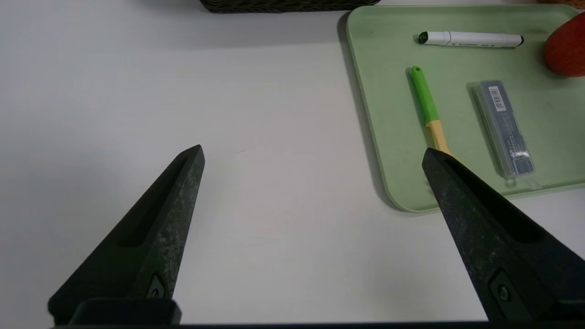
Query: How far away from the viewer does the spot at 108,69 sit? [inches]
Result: 12.4 in
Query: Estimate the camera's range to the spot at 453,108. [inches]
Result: 14.4 in
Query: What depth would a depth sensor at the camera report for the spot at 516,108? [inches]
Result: 15.0 in
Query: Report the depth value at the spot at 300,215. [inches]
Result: 11.9 in
